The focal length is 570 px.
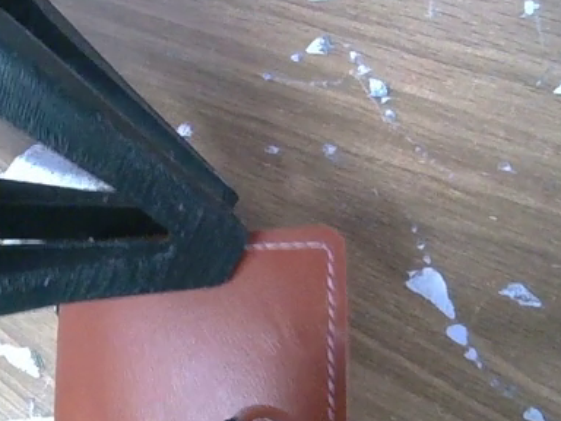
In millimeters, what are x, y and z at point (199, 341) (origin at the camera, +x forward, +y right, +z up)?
(124, -18, -29)

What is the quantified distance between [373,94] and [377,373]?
0.070m

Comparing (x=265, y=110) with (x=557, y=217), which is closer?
(x=557, y=217)

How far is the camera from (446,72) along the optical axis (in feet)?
0.485

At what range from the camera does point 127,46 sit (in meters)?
0.174

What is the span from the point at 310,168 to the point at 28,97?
8.1 cm

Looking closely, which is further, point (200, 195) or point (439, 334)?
point (439, 334)

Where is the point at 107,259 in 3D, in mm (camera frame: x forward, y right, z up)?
(107, -33, -9)

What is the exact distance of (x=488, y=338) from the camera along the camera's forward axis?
133 mm

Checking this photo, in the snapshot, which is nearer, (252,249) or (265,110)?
(252,249)

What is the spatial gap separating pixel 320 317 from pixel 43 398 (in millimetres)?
94

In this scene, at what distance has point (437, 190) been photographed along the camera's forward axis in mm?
143

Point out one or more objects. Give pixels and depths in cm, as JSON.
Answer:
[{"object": "card holder", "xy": [174, 350], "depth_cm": 12.5}]

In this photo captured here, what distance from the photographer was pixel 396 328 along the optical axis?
139mm

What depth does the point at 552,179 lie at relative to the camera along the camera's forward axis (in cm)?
13.7

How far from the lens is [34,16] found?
0.114m

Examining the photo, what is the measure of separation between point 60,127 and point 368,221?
8.1 centimetres

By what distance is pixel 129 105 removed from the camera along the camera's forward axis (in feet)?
0.407
